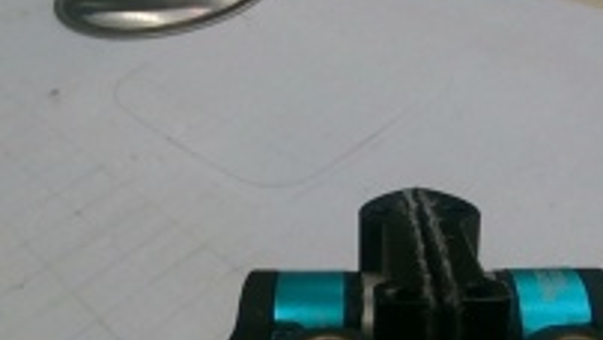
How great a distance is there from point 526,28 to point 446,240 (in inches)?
12.10

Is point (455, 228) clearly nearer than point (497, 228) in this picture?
Yes

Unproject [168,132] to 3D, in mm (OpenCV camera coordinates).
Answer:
(-63, -17, 319)

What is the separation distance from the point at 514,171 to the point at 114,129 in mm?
190

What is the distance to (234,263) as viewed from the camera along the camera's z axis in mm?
245

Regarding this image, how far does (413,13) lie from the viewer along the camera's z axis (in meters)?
0.39

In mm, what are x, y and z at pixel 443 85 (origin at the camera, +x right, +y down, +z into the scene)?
(71, -42, 324)

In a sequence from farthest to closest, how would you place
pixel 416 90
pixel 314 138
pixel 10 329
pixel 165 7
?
1. pixel 165 7
2. pixel 416 90
3. pixel 314 138
4. pixel 10 329

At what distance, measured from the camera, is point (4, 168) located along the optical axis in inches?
12.25

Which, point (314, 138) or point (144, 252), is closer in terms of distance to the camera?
point (144, 252)

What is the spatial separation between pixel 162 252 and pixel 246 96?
0.11 metres

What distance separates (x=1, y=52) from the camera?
0.41 m

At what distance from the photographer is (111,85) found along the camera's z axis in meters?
0.36

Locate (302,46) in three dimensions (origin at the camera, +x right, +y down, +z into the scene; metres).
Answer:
(0.002, -0.068, 0.370)

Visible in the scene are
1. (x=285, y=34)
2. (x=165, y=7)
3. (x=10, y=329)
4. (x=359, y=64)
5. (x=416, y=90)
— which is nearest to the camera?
(x=10, y=329)

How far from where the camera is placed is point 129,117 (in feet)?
1.09

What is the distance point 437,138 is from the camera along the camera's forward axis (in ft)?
0.95

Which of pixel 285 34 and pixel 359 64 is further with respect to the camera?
pixel 285 34

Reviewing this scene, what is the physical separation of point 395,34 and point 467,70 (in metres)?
0.05

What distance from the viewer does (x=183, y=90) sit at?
0.35 meters

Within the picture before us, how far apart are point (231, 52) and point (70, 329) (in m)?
0.19

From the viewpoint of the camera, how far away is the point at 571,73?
0.32m

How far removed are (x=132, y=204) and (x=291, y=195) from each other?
0.07 m
